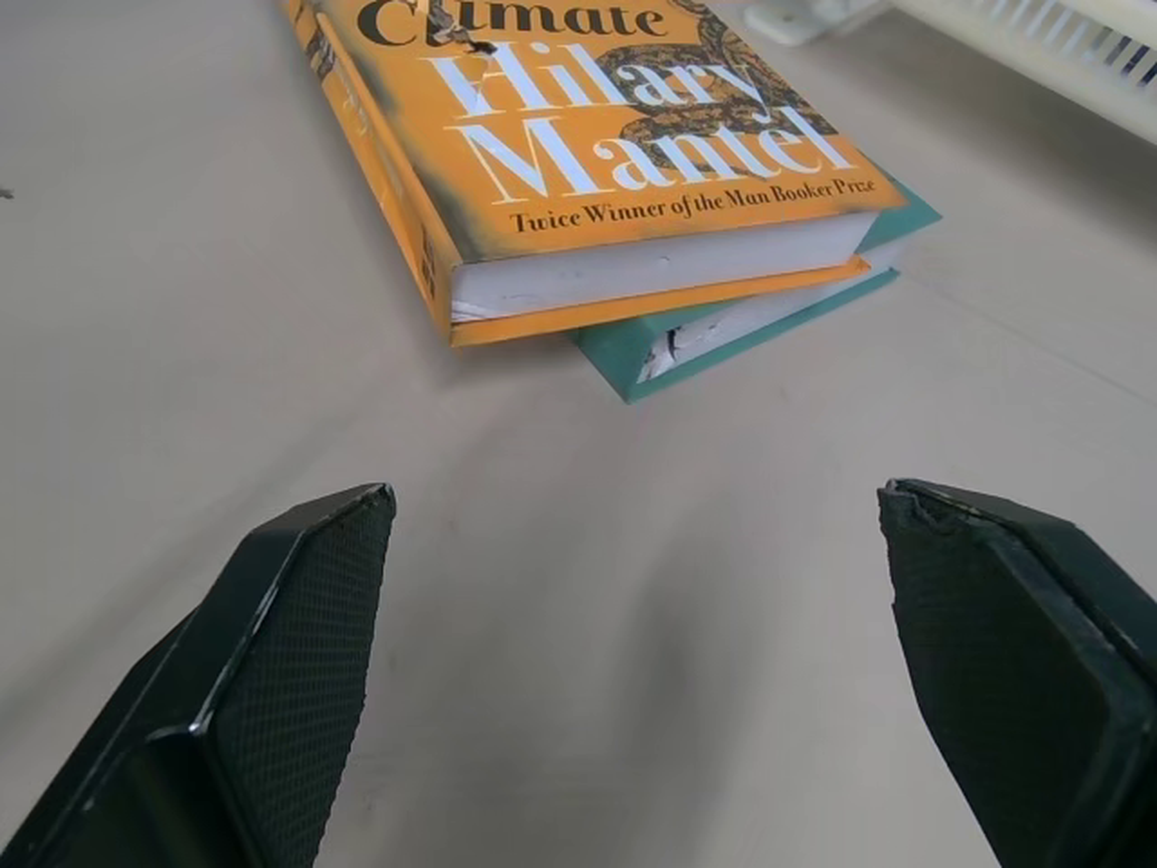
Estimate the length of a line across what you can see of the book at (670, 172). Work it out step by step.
Physical span ~ 18.2 cm
Edges: (364, 172), (879, 172)
Span in the image = 879 - 364 = 515 px
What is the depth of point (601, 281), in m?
0.203
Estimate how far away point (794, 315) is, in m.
0.291
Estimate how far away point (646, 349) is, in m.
0.223
